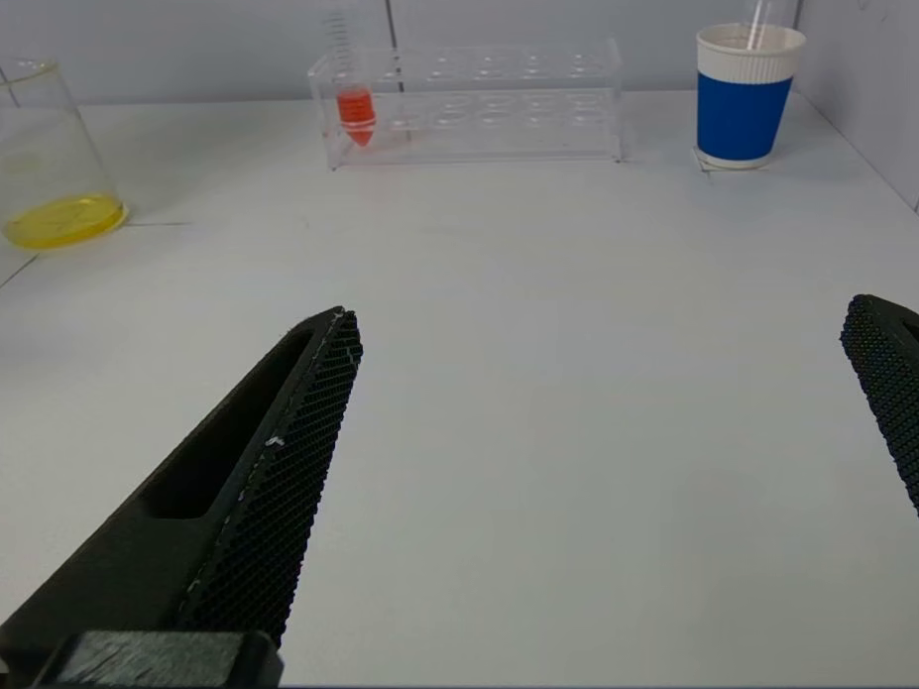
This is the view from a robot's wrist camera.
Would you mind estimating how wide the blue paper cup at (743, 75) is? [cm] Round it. About 6 cm
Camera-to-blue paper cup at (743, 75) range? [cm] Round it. About 45 cm
